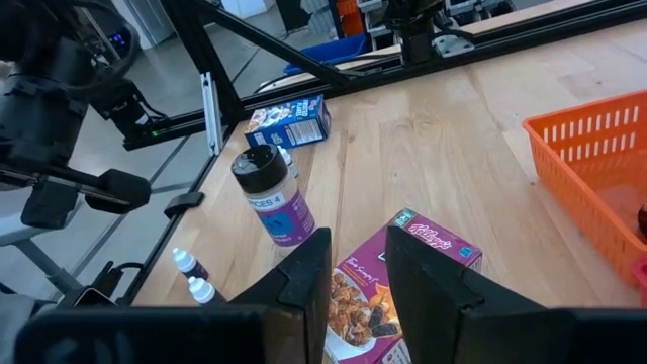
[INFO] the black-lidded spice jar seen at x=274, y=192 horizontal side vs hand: left
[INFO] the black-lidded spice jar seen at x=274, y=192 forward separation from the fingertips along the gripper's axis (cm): 16
